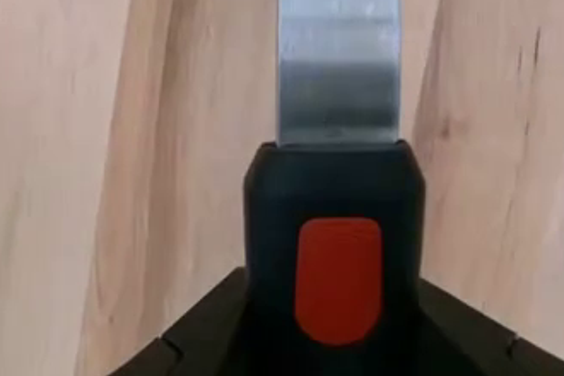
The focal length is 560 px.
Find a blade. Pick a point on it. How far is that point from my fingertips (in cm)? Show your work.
Where the fingertips would meet: pixel (324, 298), depth: about 11.0 cm
Blade: pixel (339, 101), depth: about 7.8 cm
Forward = object depth - fingertip depth = 7.8 - 11.0 = -3.2 cm
Right of the fingertips: about -0.1 cm
Down from the fingertips: about -3.3 cm
Total distance = sqrt(forward^2 + right^2 + down^2) = sqrt((-3.2)^2 + (-0.1)^2 + (-3.3)^2) = 4.6 cm
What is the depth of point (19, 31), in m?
0.171
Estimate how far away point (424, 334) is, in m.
0.080
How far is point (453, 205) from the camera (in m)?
0.170
